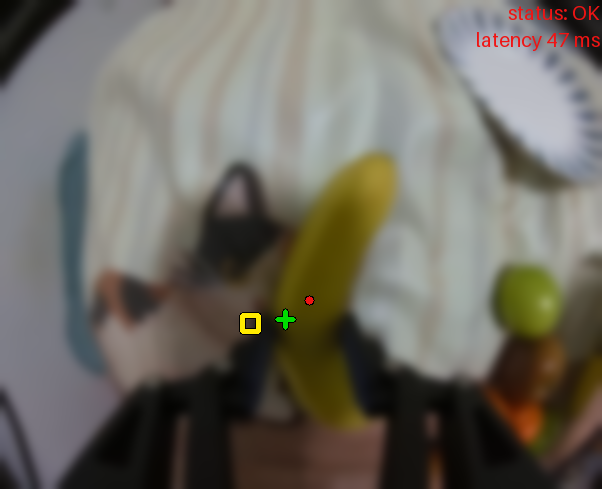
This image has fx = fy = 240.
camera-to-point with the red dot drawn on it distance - 9.8 centimeters
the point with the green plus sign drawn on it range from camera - 10.0 centimeters
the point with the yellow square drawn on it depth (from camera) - 11.7 centimeters
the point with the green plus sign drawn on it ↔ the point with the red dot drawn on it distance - 1.4 centimeters
